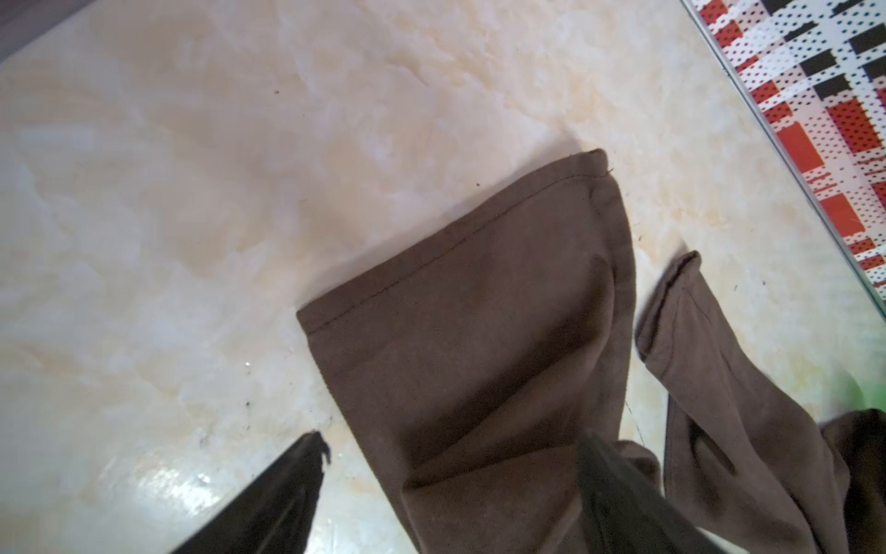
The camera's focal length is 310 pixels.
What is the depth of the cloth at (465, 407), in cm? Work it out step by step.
Actual span ≈ 20.1 cm
Opposite edges: (367, 460), (632, 318)
Span in the image = sqrt((632 - 367)^2 + (460 - 318)^2) = 301 px
Depth = focal length * actual span / span in the image = 310 * 20.1 / 301 = 20.7 cm
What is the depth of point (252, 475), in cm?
14.6
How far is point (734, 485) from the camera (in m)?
0.225
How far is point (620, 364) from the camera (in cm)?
22.3
